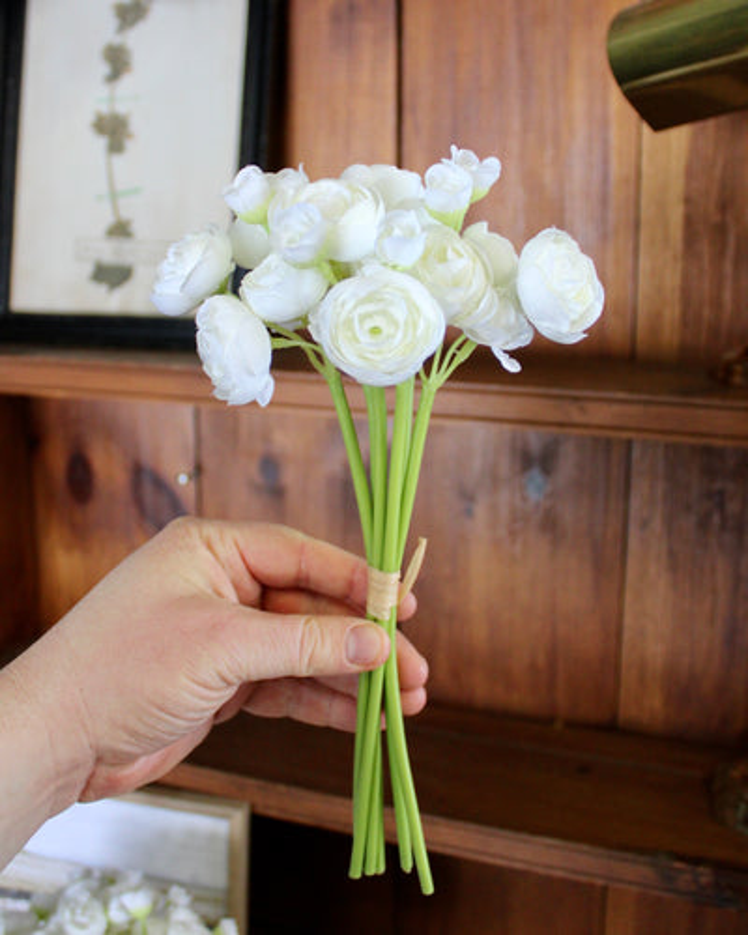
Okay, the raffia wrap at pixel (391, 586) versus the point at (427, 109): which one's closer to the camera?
the raffia wrap at pixel (391, 586)
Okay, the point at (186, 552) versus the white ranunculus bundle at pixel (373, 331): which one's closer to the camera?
the white ranunculus bundle at pixel (373, 331)
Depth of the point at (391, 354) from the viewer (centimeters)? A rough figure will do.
51 cm
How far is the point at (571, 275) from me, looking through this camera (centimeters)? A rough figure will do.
52 cm
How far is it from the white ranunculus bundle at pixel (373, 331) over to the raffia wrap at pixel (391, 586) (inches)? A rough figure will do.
5 in
